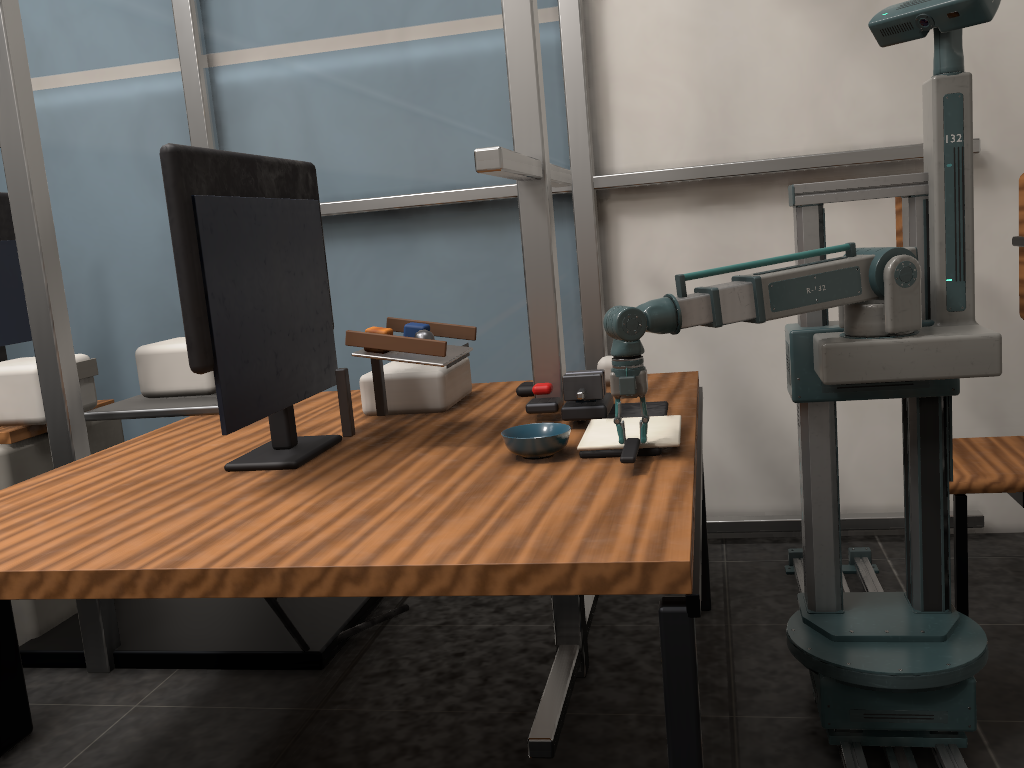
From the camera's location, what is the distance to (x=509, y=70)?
7.855ft

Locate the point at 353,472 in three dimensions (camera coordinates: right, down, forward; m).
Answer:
(-0.338, 0.189, 2.045)

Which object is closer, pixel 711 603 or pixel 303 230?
pixel 303 230

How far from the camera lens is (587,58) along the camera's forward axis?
3469 millimetres

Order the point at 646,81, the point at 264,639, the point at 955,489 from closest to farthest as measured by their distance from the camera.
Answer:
1. the point at 955,489
2. the point at 264,639
3. the point at 646,81

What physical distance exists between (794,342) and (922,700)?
2.706 ft

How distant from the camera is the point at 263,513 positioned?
1.783 metres

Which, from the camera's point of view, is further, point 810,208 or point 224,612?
point 224,612

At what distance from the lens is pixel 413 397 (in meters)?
2.643

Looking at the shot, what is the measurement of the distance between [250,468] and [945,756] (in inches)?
64.19

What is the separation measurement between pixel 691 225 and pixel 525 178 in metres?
1.340

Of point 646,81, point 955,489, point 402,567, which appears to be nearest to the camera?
point 402,567

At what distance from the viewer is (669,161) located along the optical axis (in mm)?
3474

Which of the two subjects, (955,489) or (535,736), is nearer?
(535,736)

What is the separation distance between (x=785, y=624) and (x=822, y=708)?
2.468ft

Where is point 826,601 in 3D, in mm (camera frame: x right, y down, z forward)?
(756, 523, 2303)

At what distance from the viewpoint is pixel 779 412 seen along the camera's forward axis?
3550mm

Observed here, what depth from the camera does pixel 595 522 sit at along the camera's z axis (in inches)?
61.19

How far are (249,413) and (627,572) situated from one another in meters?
1.009

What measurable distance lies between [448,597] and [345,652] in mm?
483

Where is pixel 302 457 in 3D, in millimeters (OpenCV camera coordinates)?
(-470, 165, 2149)

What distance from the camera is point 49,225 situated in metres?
2.775

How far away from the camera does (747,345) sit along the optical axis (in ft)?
11.586
